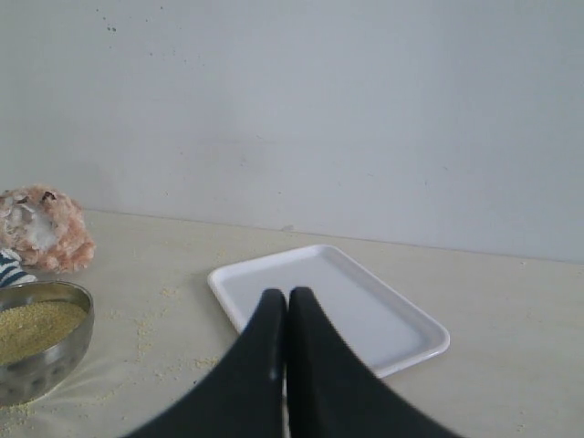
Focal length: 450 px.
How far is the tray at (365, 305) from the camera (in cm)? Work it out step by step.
Real size ≈ 29.5 cm
Opposite edges: (220, 267), (449, 343)
Size in pixels = √((449 − 220)² + (343 − 267)²) = 241 px
Distance = focal length × real size ÷ size in pixels = 450 × 29.5 ÷ 241 = 55.1 cm
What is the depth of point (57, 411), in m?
0.392
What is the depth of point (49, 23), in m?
0.699
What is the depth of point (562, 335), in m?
0.481
